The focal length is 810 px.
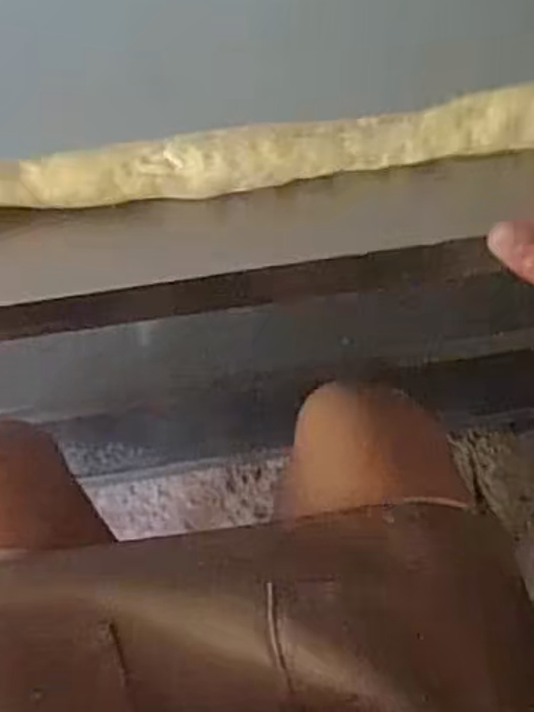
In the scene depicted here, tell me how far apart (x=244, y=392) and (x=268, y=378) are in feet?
0.116

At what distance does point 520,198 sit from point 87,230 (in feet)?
0.857

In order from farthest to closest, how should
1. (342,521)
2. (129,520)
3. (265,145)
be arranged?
(129,520) > (342,521) > (265,145)

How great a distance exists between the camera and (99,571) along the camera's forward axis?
1.793ft

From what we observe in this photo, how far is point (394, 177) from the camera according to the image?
18.78 inches

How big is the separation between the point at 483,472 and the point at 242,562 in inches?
29.98

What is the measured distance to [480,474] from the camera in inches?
48.41

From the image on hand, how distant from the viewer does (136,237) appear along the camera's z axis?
1.487 feet

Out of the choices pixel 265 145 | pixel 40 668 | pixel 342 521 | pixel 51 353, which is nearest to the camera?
pixel 265 145

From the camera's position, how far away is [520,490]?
48.23 inches

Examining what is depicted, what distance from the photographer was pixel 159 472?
1.052 metres

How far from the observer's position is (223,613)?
53.5 cm

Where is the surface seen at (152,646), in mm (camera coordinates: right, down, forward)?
(-76, 190, 527)

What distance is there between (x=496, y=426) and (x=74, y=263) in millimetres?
905

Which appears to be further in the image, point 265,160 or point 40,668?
point 40,668

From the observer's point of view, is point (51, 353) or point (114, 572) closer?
point (114, 572)

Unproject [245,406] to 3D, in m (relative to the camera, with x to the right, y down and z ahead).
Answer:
(-0.029, 0.064, 1.025)

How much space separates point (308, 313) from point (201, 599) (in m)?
0.514

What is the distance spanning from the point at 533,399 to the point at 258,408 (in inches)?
17.19

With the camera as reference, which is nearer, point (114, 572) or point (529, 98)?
point (529, 98)

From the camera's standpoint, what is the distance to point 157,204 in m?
0.451

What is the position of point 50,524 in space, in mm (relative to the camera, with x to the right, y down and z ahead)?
(-182, 140, 665)

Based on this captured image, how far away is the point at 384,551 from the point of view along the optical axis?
57.3 centimetres
